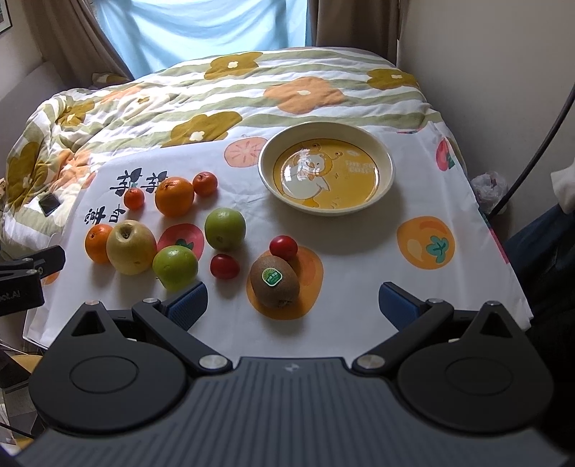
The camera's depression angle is 57°.
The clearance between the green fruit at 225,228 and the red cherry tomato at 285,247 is 3.3 centimetres.
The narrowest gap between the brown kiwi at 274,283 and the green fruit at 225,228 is 3.8 centimetres.
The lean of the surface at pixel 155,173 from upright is 90°.
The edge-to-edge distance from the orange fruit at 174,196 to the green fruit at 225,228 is 6.1 centimetres.
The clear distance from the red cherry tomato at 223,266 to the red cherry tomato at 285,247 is 4.1 centimetres.
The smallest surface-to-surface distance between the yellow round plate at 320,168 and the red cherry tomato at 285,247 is 3.9 centimetres.
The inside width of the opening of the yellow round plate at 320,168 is 19.1 centimetres.
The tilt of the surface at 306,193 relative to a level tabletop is 1°.
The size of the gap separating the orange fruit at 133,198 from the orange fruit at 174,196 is 5.1 centimetres.
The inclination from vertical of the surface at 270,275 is 84°.
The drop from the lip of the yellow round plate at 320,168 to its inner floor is 2.9 centimetres.
